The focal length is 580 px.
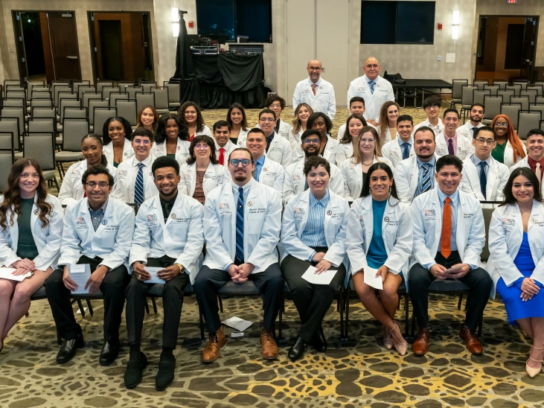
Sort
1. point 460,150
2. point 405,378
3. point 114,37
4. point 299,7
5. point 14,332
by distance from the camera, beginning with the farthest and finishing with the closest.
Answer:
point 114,37 > point 299,7 > point 460,150 > point 14,332 > point 405,378

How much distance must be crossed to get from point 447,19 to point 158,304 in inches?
595

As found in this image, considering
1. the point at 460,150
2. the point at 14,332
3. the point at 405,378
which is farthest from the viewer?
the point at 460,150

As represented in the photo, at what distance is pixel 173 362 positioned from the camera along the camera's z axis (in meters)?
4.15

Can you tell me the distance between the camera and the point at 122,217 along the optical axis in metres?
4.54

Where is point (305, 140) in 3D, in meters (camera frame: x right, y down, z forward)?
(0.33, -0.62, 5.70)

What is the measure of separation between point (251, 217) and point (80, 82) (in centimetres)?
1383

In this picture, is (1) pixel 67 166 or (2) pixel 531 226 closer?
(2) pixel 531 226

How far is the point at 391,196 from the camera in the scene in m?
4.49

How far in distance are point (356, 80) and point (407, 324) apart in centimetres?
537

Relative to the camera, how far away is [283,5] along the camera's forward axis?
1692 cm

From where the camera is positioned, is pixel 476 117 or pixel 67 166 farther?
pixel 67 166

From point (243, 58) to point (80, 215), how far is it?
1229 cm

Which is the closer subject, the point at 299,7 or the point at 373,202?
the point at 373,202

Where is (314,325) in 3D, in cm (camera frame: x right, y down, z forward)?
(31, 90, 429)

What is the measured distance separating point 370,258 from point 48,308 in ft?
9.45

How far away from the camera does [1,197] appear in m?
4.79

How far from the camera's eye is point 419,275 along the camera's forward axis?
425cm

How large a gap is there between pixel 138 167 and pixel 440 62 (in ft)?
47.5

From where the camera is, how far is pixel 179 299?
13.9 ft

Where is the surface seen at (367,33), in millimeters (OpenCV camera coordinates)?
(2971, -5324, 18037)

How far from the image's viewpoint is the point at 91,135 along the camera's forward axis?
219 inches

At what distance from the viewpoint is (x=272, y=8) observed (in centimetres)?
1711
